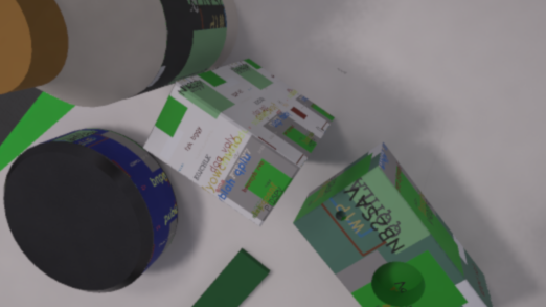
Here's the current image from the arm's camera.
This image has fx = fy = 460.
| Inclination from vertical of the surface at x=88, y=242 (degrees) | 90 |
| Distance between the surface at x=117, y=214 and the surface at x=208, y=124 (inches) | 3.9 |
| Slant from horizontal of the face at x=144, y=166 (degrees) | 90 |
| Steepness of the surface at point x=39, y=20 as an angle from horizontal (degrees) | 90 |
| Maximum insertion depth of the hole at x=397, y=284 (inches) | 0.5 |
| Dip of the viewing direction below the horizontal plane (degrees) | 66 |
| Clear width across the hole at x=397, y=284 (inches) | 0.9 |
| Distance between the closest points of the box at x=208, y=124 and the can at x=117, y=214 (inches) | 1.9 |
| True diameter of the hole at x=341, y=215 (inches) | 0.2 |
